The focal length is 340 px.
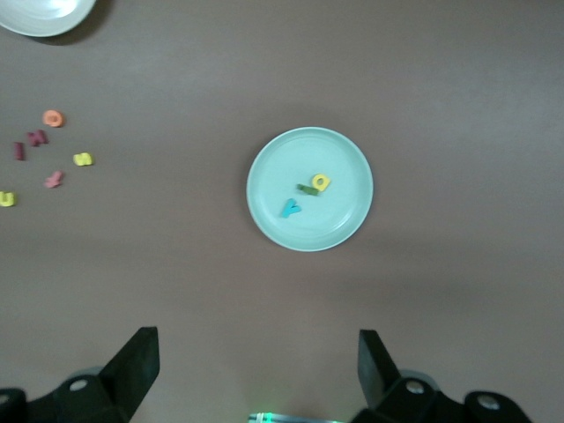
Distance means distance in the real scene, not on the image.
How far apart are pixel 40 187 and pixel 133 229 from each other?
16.5cm

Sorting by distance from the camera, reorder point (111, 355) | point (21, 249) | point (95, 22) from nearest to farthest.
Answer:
point (95, 22)
point (21, 249)
point (111, 355)

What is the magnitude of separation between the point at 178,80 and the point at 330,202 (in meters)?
0.31

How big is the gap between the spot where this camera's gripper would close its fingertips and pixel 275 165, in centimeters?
40.9

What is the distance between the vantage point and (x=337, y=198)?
0.56 m

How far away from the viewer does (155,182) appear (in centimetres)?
56.1

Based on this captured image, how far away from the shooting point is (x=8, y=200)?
0.56 meters

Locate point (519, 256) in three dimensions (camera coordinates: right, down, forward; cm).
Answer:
(40.9, 7.5, 58.7)

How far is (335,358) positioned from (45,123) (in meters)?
0.64

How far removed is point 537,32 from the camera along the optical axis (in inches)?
20.13

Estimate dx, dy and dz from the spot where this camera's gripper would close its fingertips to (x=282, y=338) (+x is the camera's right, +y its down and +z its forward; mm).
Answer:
(8, 171, 459)

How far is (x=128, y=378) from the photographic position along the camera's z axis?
12.0cm

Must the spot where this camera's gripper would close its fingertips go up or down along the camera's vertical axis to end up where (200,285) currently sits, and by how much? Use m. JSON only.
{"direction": "down", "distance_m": 0.067}

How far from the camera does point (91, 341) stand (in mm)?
624

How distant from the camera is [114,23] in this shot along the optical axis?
508 millimetres

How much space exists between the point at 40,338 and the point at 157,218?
0.33 meters

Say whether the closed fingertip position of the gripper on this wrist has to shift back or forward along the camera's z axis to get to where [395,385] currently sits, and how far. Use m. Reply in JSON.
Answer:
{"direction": "back", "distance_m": 0.057}

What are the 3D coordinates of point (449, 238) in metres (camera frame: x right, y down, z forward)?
(0.284, 0.044, 0.581)

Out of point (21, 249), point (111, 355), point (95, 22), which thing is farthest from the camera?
point (111, 355)

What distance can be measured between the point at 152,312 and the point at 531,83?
0.74 metres

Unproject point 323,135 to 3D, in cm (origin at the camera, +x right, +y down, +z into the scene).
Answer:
(6.2, -12.1, 53.2)

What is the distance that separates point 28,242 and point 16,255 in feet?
0.11

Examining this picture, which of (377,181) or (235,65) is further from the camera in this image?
(377,181)

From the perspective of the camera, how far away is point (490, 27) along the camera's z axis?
51.0 centimetres

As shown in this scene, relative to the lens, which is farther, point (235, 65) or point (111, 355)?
point (111, 355)

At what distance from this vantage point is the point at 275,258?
589 mm
